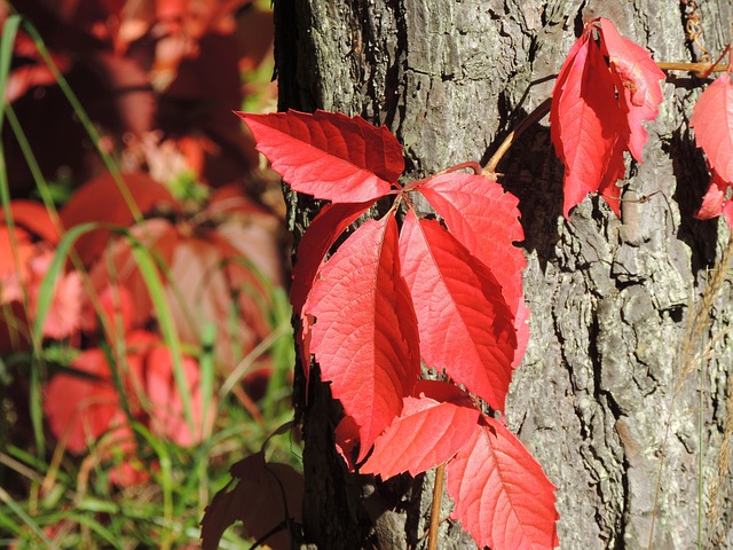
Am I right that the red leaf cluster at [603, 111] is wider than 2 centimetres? yes
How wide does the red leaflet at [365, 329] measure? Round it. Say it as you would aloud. four centimetres
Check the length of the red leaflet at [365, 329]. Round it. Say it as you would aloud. nine centimetres
